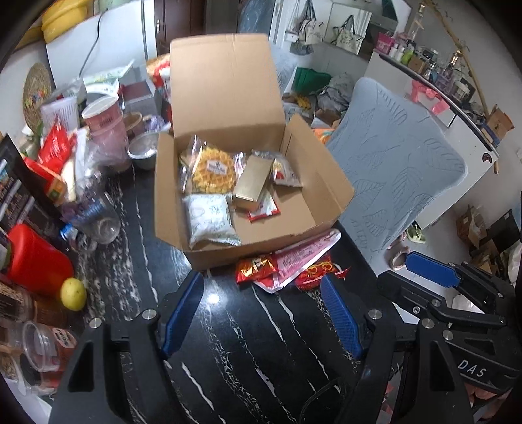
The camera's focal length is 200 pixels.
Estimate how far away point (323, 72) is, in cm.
165.0
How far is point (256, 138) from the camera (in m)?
0.396
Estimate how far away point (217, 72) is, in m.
0.317
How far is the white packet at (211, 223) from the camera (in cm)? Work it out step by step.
Actual size ≈ 7.9 cm
Edges: (207, 194), (214, 243)
Size in the image = √((214 - 207)² + (243 - 194)²) = 49 px
Distance from the camera = focal length · actual size / size in the image = 200 · 7.9 / 49 = 32.2 cm
